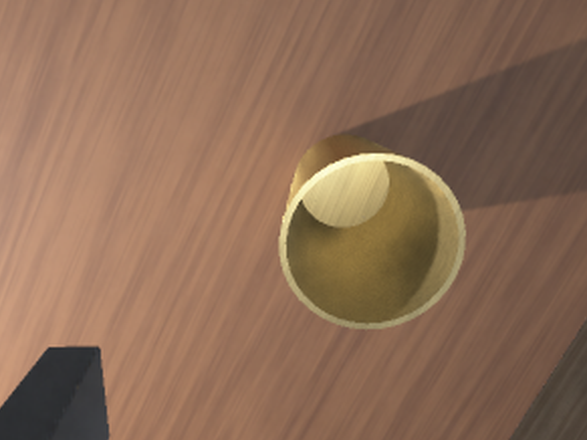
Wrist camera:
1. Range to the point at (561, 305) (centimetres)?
44.1
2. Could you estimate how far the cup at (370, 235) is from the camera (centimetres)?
39.7
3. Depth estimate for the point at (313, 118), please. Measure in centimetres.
39.5
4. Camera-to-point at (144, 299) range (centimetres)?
42.4
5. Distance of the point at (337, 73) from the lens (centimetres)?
38.8
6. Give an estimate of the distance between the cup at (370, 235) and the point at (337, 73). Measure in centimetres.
9.2
